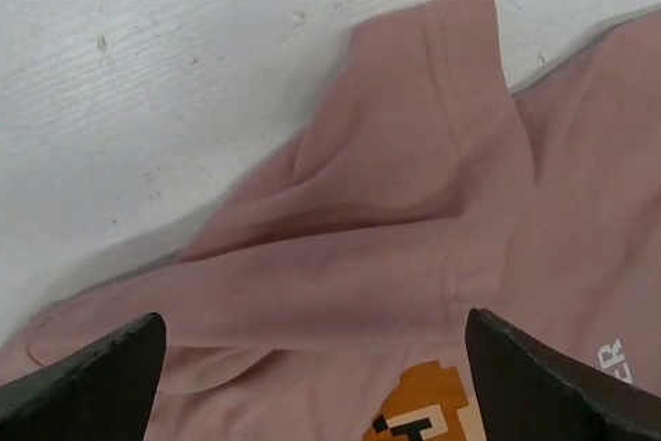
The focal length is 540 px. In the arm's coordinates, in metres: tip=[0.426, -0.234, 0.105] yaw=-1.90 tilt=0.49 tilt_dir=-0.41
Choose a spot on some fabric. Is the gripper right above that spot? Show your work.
Fabric: pixel (600, 208)
Going straight down, the gripper lands at: (315, 239)
Offset right in the picture: about 0.124 m
Offset up in the picture: about 0.002 m
Picture right, in the arm's axes = (cos(yaw), sin(yaw)) = (cos(-1.90), sin(-1.90)) = (-0.323, -0.946)
Picture up, in the arm's axes = (-sin(yaw), cos(yaw)) = (0.946, -0.323)
Move = offset right * picture right + offset up * picture up = 0.124 * (-0.323, -0.946) + 0.002 * (0.946, -0.323) = (-0.038, -0.118) m
Target = tip + move = (0.426, -0.234) + (-0.038, -0.118) = (0.388, -0.352) m
Length of the move = sqrt((-0.038)^2 + (-0.118)^2) = 0.124 m
Lined up (within 0.02 m)? 0.124 >= 0.02, so no
